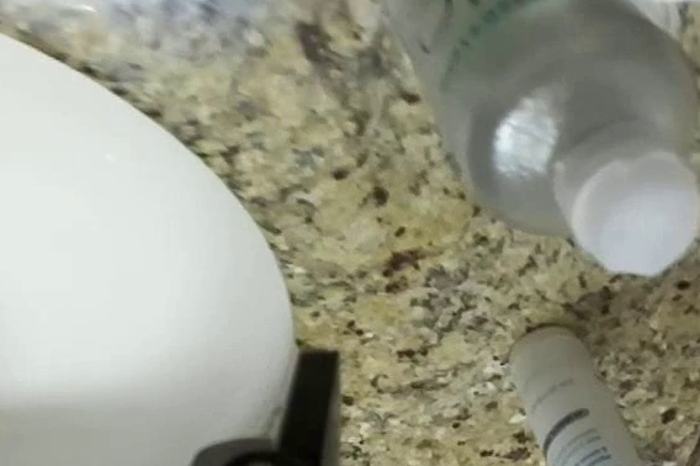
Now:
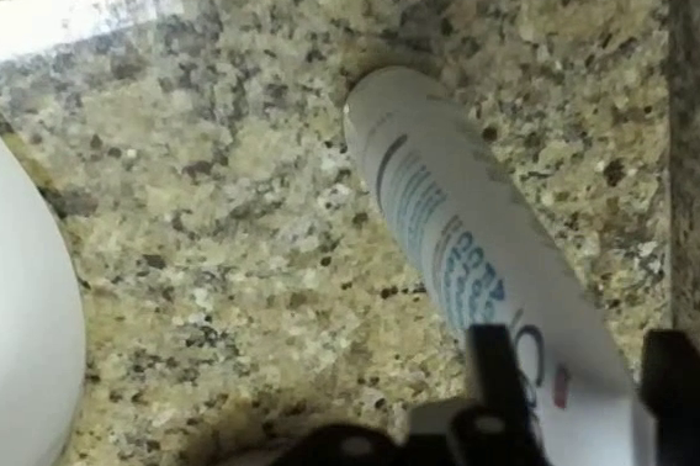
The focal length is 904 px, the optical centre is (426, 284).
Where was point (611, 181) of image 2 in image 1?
[664, 420]
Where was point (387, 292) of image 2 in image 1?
[485, 453]
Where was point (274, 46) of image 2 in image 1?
[492, 295]
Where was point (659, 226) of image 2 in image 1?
[682, 454]
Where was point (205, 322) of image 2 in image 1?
[358, 444]
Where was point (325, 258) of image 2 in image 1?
[457, 423]
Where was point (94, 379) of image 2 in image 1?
hidden
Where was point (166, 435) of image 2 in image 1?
out of view
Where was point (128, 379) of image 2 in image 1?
hidden
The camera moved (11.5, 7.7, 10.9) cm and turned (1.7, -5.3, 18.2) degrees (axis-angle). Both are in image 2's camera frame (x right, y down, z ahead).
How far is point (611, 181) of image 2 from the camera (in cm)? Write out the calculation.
In image 1: (664, 420)
Lens distortion: small
Without the rotation = (664, 420) rotated by (-1.7, 5.3, -18.2) degrees = (792, 354)
Parallax in x = 792 - 611 = 181 px
Pixels from centre = 792 - 426 = 366 px
Depth = (focal length * move right - pixels from centre * move ahead) / parallax = (904 * 11.5 - 366 * 10.9) / 181 = (10396 - 3989.4) / 181 = 6406.6 / 181 = 35.4 cm
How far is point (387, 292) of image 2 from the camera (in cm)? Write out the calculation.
In image 1: (485, 453)
Lens distortion: small
Without the rotation = (485, 453) rotated by (-1.7, 5.3, -18.2) degrees = (624, 442)
Parallax in x = 624 - 387 = 237 px
Pixels from centre = 624 - 426 = 198 px
Depth = (focal length * move right - pixels from centre * move ahead) / parallax = (904 * 11.5 - 198 * 10.9) / 237 = (10396 - 2158.2) / 237 = 8237.8 / 237 = 34.8 cm
